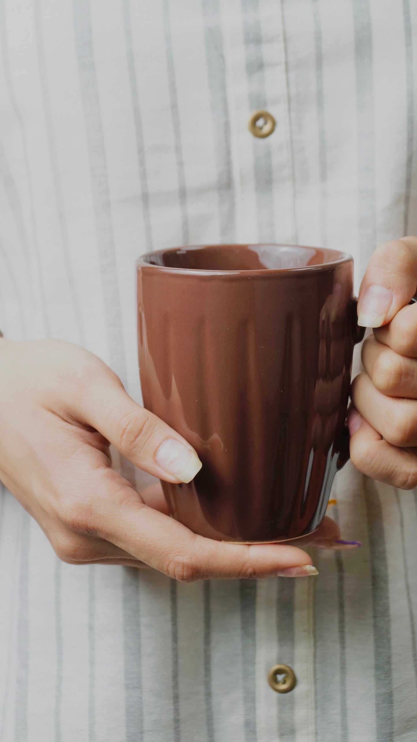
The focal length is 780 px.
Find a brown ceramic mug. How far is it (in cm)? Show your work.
Pixel: (250, 381)
Edges: (237, 245), (265, 541)
Apparent span = √((265 - 237)² + (541 - 245)²) = 297 px
Real span ≈ 11.0 cm
Depth = focal length · real span / apparent span = 780 · 11.0 / 297 = 28.9 cm
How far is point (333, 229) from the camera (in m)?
0.399
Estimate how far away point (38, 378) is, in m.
0.331
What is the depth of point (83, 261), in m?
0.400
